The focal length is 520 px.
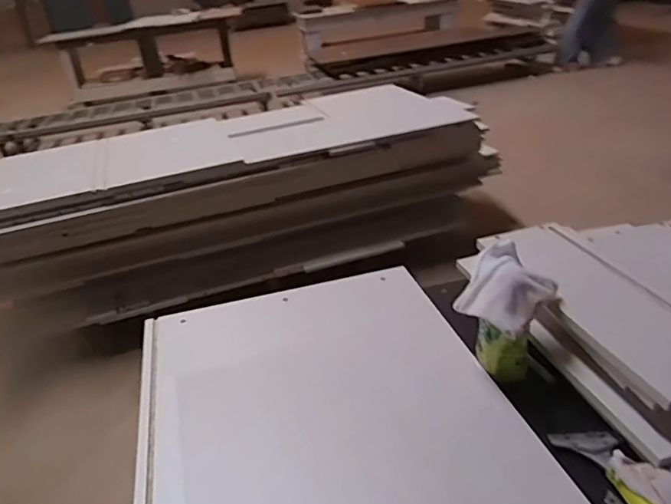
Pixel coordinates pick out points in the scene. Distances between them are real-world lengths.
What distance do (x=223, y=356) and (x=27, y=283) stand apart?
161.6 centimetres

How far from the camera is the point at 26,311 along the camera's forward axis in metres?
2.167

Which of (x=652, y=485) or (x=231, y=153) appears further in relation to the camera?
(x=231, y=153)

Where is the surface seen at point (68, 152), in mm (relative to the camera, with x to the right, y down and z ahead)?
(-1314, -489, 2458)

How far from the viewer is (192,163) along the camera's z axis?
93.77 inches

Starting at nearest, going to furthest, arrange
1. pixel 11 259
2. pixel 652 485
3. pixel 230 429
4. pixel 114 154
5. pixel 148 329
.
pixel 652 485
pixel 230 429
pixel 148 329
pixel 11 259
pixel 114 154

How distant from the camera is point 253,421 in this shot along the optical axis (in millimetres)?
838

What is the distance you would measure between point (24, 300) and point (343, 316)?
1.758 m

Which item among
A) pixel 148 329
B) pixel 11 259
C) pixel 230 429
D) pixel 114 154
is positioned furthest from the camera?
pixel 114 154

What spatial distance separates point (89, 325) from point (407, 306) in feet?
5.195

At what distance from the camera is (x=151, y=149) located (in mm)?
2405

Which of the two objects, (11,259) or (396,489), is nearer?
(396,489)

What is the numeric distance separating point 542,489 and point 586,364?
231 mm

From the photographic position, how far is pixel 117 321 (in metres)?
2.160

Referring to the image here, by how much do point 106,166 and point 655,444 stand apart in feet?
7.403

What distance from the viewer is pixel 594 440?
2.627ft

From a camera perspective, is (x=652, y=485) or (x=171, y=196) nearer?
(x=652, y=485)

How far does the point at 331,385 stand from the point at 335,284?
311mm

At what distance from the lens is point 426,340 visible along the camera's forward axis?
1.002 metres

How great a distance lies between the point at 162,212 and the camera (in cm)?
229.6

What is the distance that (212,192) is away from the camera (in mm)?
2369

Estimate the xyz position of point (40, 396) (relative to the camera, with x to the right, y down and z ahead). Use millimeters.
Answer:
(-1251, 615, 2110)

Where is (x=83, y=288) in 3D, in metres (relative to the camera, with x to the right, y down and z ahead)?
(-1.124, 0.164, 2.230)
